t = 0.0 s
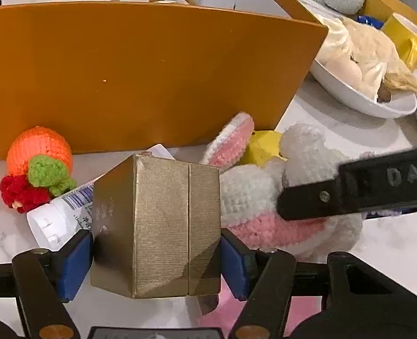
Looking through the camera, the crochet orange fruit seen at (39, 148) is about 6.8 in away.
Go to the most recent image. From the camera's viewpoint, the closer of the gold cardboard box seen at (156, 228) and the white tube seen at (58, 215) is the gold cardboard box.
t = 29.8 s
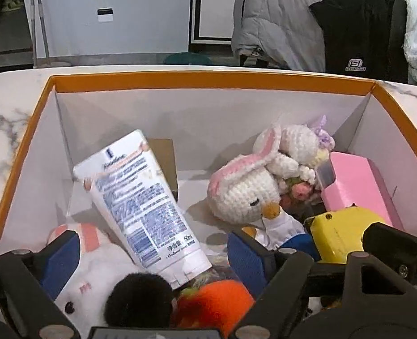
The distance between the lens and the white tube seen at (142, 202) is 9.0 in.
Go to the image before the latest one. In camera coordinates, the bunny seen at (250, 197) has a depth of 7.1 in.
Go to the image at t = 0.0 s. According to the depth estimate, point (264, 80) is 8.9 in from the camera.
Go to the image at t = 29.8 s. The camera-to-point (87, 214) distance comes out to 11.0 in.
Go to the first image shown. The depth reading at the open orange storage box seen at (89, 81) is 7.0 in.
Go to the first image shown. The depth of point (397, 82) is 15.4 in.
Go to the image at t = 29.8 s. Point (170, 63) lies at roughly 71.6 in from the camera.
